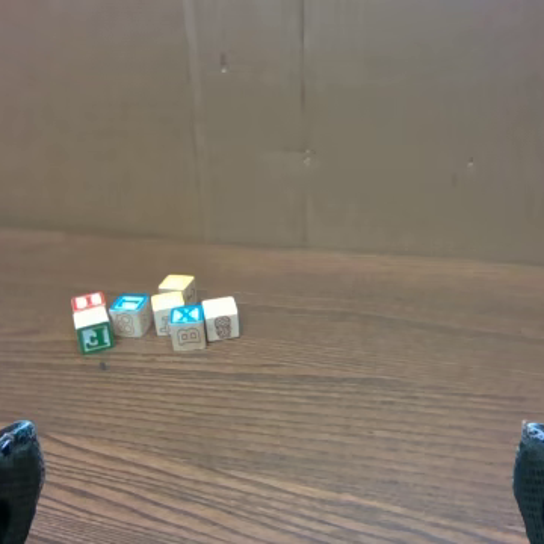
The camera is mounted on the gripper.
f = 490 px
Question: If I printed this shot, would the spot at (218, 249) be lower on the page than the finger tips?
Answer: No.

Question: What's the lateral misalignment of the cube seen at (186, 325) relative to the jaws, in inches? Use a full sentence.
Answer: Lining my fingers up with the cube seen at (186, 325) takes a sideways move of 3.2 inches to the left.

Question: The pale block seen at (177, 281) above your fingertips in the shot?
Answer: Yes.

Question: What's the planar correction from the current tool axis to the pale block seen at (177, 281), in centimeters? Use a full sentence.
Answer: To line the gripper up with the pale block seen at (177, 281) in its own frame, it should move 10.5 centimeters to the left and 15.3 centimeters down.

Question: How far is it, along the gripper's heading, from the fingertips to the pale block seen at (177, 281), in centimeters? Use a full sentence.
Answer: Along where the gripper points, the separation between its tips and the pale block seen at (177, 281) is 38.9 centimeters.

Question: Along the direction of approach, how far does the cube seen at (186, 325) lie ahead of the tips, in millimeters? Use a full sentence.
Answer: Ignoring sideways offset, the cube seen at (186, 325) is ahead of the fingertips along the gripper's pointing direction by 307 millimeters.

